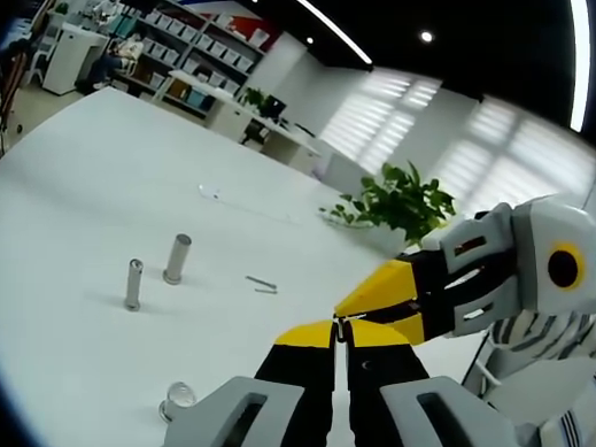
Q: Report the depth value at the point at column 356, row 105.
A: 3785 millimetres.
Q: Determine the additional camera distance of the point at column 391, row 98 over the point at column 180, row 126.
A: 2468 millimetres.
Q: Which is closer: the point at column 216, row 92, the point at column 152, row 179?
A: The point at column 152, row 179.
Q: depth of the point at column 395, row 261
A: 127 millimetres.
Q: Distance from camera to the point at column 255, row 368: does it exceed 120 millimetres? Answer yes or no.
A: Yes.
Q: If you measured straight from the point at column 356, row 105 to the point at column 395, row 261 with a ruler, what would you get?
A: 4307 millimetres.
